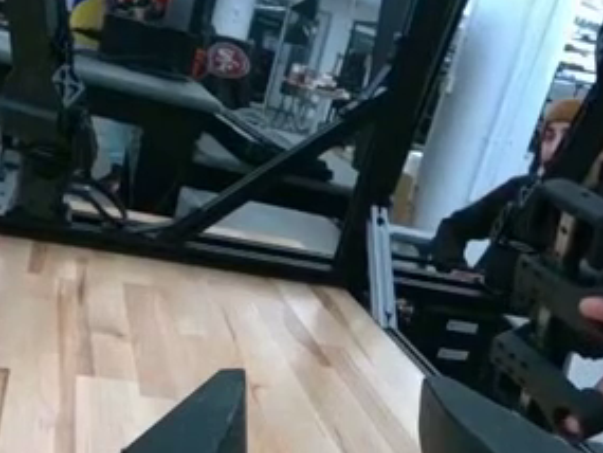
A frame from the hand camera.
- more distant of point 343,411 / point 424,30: point 424,30
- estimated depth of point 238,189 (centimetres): 80.3
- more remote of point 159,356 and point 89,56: point 89,56
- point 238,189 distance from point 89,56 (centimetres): 55.2
